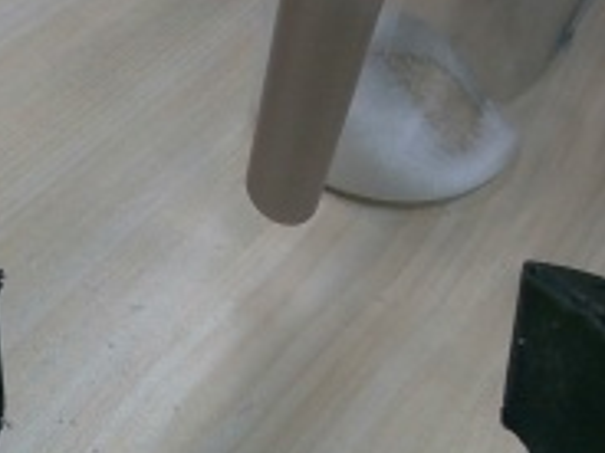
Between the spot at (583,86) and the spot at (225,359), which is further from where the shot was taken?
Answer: The spot at (583,86).
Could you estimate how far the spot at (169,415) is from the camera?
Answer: 15.2cm.
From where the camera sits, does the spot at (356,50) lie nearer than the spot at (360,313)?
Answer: Yep.
